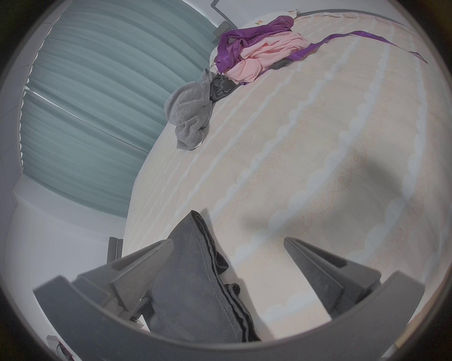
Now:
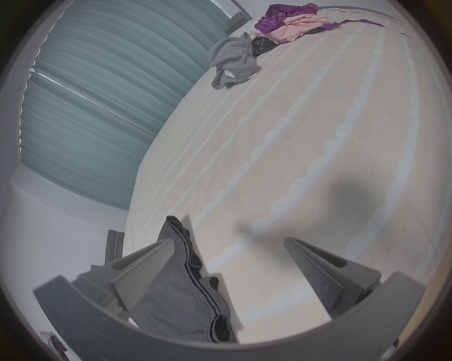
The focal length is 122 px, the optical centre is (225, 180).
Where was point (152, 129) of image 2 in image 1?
[144, 145]
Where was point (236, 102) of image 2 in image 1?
[180, 180]
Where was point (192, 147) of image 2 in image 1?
[156, 209]
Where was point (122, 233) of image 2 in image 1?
[121, 240]
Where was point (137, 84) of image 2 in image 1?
[127, 103]
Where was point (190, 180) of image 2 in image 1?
[152, 241]
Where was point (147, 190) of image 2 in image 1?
[135, 222]
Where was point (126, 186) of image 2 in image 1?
[124, 197]
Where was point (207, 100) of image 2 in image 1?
[173, 152]
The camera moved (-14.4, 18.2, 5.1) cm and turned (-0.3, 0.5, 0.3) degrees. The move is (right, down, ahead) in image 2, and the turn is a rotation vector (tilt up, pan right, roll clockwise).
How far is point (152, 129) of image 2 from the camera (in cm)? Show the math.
Same point in image 1: (144, 145)
Lens distortion: too large to triangulate
Estimated depth ~ 129.4 cm
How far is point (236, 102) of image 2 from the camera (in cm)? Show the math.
Same point in image 1: (180, 180)
Lens distortion: too large to triangulate
Estimated depth ~ 25.5 cm
